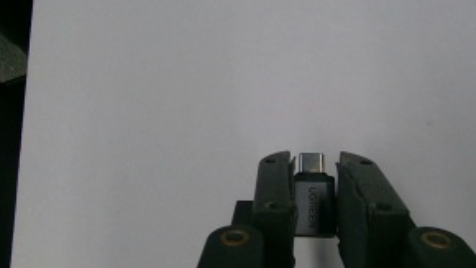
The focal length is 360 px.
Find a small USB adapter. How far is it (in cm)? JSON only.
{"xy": [314, 183], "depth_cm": 9.1}
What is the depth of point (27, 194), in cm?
15.1
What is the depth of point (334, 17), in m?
0.156
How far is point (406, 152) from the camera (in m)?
0.136
